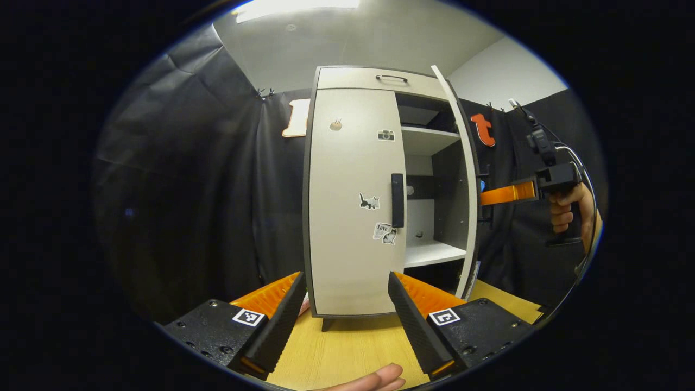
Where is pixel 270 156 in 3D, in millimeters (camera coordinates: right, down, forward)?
(-425, -261, 866)

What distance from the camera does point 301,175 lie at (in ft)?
2.876

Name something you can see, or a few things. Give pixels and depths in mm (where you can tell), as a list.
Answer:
- shoe cabinet (359, 190): 431 mm
- worktop (347, 352)

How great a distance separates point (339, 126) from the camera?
43.8cm

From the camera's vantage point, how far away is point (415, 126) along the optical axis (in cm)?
73.3

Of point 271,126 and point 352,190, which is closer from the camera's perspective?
point 352,190

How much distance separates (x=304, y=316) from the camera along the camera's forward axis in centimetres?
51.2

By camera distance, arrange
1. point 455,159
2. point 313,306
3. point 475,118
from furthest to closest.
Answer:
point 475,118 → point 455,159 → point 313,306

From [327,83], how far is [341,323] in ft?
3.098

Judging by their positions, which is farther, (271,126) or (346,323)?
(271,126)

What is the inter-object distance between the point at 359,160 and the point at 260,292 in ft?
1.305

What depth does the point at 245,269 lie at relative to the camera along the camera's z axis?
2.359 ft

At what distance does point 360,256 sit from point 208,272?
0.600m

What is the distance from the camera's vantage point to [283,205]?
0.870 metres

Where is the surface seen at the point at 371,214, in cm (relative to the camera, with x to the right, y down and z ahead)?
(6.1, 4.5, 43.1)

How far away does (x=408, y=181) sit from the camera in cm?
73.9

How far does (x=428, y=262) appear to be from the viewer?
0.454m

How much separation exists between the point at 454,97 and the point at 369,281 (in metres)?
0.748
